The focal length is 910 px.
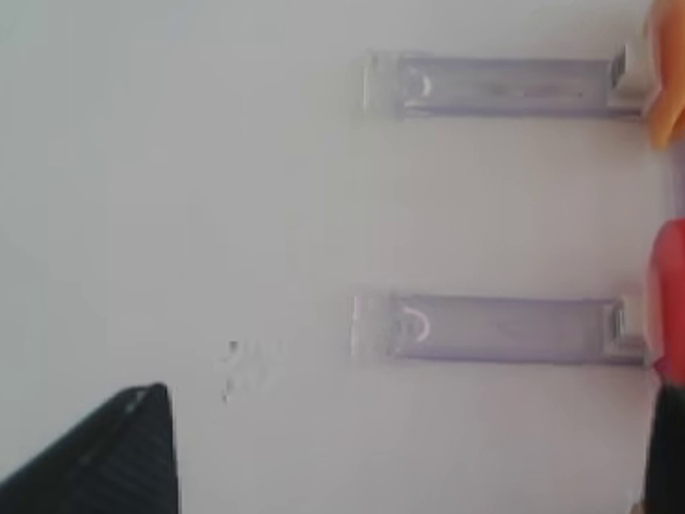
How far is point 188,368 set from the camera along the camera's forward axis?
0.468 m

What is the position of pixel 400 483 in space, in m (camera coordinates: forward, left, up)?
(0.444, -0.028, -0.109)

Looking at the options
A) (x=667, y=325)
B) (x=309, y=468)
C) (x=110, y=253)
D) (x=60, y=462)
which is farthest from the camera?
(x=110, y=253)

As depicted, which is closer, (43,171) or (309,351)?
(309,351)

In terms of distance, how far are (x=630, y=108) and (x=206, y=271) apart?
0.243 meters

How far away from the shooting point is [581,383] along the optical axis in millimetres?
450

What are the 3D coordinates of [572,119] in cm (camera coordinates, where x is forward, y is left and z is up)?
(48.9, -12.6, 7.5)

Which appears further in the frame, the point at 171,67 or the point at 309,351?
the point at 171,67

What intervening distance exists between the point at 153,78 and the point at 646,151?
27.6cm

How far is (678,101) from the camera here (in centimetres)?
42.2

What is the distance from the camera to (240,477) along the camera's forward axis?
1.481 feet

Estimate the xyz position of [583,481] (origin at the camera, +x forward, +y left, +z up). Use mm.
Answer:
(437, -116, -108)

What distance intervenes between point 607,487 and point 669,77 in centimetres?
19.9

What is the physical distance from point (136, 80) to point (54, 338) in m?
0.148

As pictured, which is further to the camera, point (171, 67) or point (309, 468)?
point (171, 67)

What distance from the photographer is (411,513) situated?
0.440 meters

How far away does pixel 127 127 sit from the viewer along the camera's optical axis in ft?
1.665

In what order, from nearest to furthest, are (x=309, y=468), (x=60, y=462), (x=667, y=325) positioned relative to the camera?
(x=60, y=462)
(x=667, y=325)
(x=309, y=468)

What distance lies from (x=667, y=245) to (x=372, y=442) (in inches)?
6.68

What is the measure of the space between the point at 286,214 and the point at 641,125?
0.199 m

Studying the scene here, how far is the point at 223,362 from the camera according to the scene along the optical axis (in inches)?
18.42

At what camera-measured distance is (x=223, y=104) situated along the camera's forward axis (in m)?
0.507

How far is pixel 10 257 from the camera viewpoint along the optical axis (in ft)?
1.614
